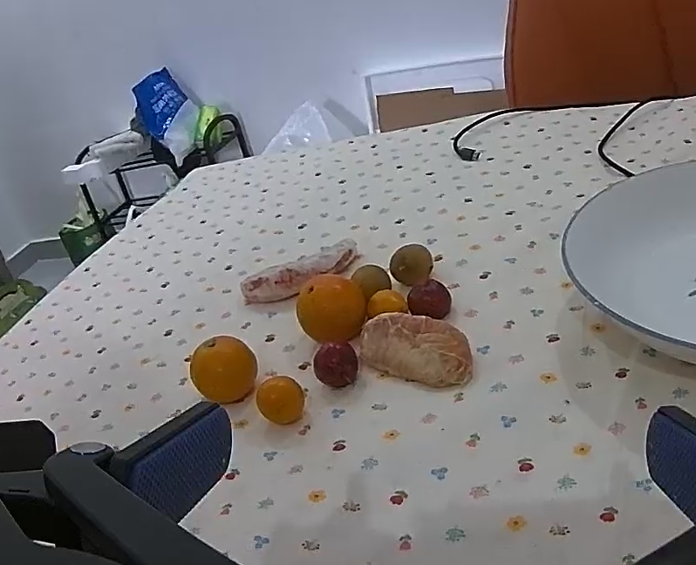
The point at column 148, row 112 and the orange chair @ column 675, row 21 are 1.669 m apart.
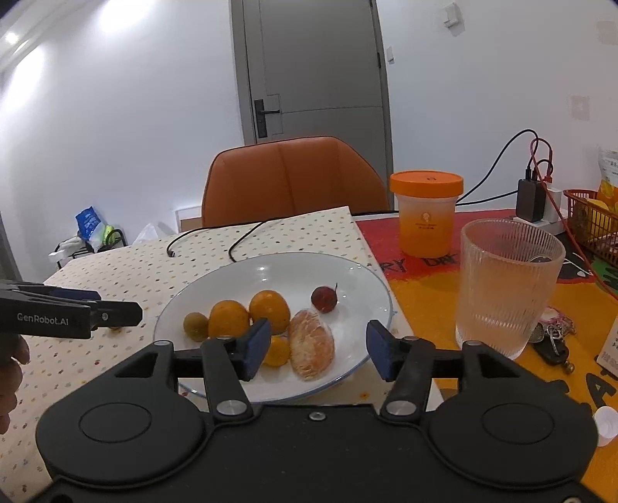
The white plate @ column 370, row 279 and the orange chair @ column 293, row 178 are 0.533 m apart.
